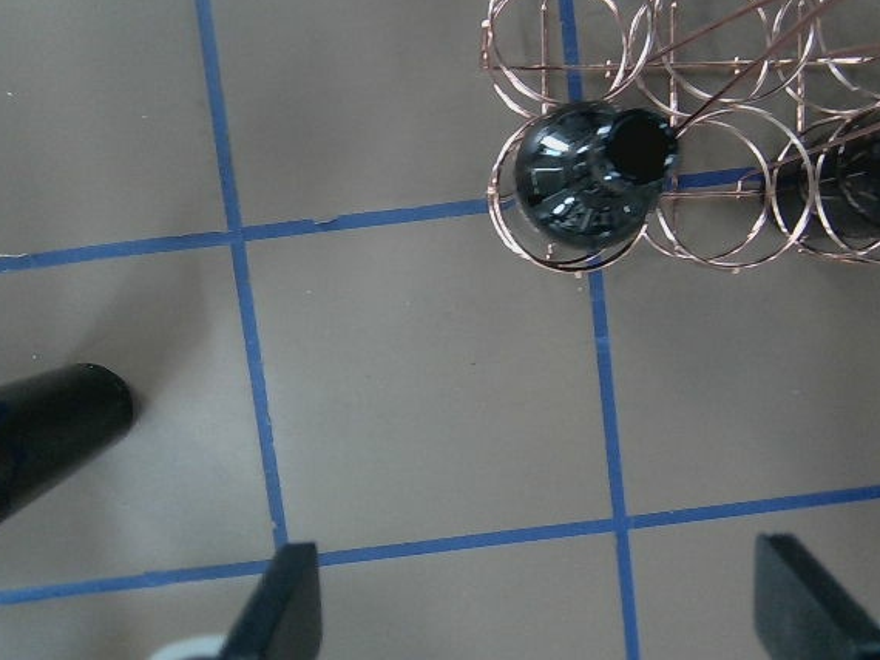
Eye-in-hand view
What's the distance to the bottle @ x=48, y=421 from the camera position, in millimetres? Answer: Close to 408 mm.
Do I correct left or right to get aligned with the bottle @ x=48, y=421? Answer: Left for the bottle @ x=48, y=421.
